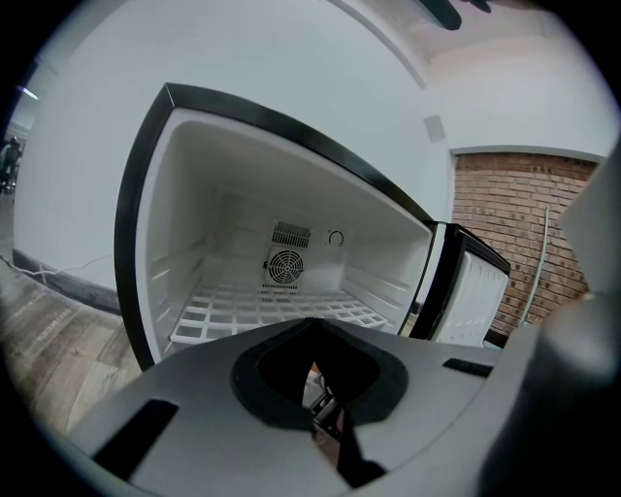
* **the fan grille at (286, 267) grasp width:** 8 centimetres
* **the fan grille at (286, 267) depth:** 33 centimetres
